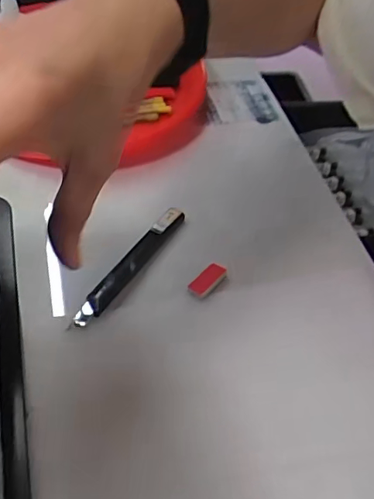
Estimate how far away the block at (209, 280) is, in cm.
39.2
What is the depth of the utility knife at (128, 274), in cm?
39.5
